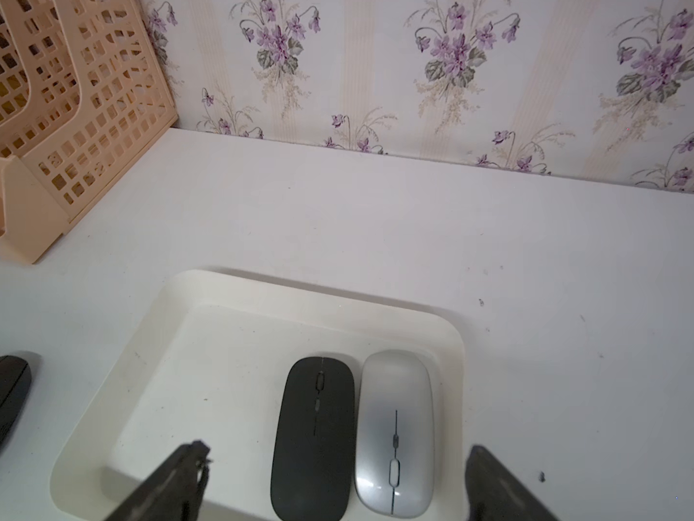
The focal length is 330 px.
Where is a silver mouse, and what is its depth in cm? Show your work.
Location: (397, 412)
Edge pixels: (357, 432), (434, 435)
Size in pixels = √((434 - 357)² + (435 - 432)²) = 77 px
Physical size ≈ 5.6 cm
Depth = focal length · physical size / size in pixels = 330 · 5.6 / 77 = 24.0 cm
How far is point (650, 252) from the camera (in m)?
0.36
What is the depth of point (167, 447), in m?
0.26
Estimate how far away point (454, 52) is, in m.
0.41
